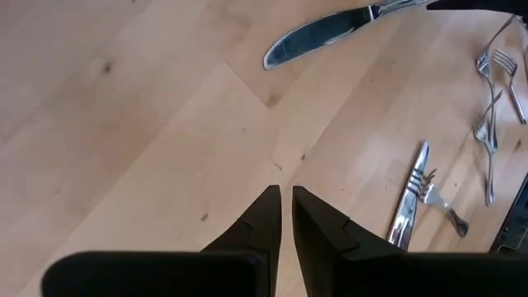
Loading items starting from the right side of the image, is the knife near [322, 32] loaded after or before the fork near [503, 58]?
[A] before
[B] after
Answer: [B]
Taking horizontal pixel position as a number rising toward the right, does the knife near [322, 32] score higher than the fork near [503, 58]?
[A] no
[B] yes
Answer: [A]
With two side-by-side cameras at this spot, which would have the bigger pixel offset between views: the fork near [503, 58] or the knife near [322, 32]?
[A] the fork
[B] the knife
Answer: [B]
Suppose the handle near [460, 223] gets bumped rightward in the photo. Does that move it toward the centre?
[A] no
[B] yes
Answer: [A]
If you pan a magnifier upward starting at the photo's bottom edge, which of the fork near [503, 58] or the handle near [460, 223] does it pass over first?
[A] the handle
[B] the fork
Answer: [A]
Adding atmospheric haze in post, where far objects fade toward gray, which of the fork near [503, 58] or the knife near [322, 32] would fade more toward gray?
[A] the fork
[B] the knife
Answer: [A]
